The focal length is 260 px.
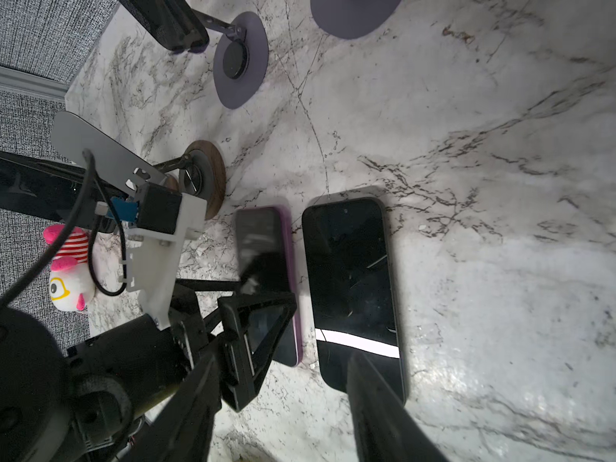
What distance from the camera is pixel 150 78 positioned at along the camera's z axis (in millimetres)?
362

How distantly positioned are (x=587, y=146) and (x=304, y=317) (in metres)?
0.208

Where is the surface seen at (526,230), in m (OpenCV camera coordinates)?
(0.118, 0.000, 0.155)

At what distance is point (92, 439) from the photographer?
0.453 feet

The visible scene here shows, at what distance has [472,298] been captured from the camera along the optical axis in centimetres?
17.2

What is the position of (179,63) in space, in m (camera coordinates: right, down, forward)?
(-0.170, -0.207, 0.318)

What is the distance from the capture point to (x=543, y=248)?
0.501 feet

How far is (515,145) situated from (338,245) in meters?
0.117

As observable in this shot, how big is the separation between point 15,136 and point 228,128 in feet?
2.485

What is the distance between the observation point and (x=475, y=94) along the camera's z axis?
160 millimetres

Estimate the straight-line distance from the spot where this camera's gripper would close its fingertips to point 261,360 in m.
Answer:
0.113

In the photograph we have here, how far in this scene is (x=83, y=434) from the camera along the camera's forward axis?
135 millimetres

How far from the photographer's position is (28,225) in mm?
608

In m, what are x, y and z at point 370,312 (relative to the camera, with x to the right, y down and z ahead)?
(0.044, 0.056, 0.198)

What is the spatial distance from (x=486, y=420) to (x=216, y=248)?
0.275m

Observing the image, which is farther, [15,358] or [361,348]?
[361,348]

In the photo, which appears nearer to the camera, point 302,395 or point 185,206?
point 185,206

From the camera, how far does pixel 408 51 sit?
17.6 centimetres

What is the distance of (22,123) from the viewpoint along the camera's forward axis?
601 millimetres

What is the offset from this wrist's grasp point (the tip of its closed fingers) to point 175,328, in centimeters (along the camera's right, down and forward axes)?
(-7.7, 1.4, 7.0)

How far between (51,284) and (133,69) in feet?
1.598

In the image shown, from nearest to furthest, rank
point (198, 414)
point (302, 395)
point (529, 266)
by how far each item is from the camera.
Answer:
point (198, 414), point (529, 266), point (302, 395)

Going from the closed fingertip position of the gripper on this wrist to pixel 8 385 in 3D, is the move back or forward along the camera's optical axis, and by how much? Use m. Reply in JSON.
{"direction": "back", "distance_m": 0.019}

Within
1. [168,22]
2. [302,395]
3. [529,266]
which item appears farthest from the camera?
[302,395]

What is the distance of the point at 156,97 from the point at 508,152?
420 millimetres

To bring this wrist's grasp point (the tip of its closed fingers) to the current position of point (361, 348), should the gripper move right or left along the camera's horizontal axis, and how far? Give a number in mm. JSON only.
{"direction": "right", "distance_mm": 51}

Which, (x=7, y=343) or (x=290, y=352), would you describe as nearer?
(x=7, y=343)
